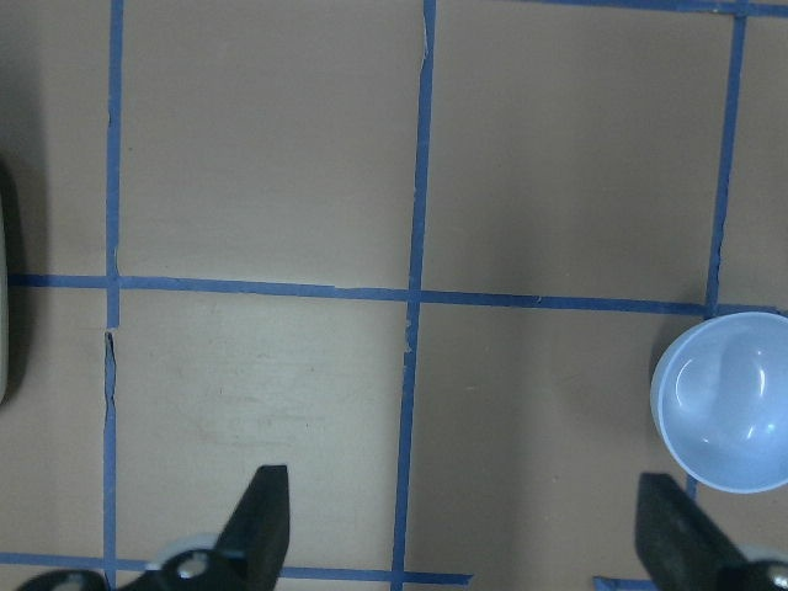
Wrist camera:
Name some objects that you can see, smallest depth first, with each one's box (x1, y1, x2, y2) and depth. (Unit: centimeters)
light blue bowl: [651, 313, 788, 494]; 46.3 cm
white plastic object: [145, 533, 219, 570]; 48.4 cm

